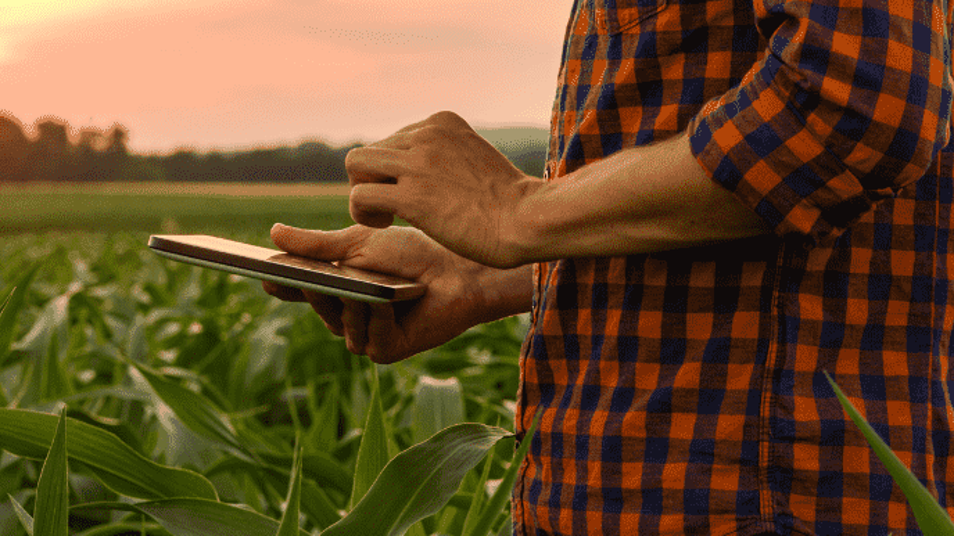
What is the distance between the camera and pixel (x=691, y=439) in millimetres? roughly 842 millimetres
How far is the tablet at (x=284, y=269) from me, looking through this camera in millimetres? roughly 934 millimetres
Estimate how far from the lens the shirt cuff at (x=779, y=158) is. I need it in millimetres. roughly 718 millimetres
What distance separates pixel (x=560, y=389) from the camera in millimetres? roughly 916 millimetres
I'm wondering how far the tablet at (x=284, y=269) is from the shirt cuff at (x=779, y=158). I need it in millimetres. roughly 364 millimetres
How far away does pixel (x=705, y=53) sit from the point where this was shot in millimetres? roughly 847 millimetres
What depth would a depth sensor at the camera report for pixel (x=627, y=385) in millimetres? roughly 869 millimetres
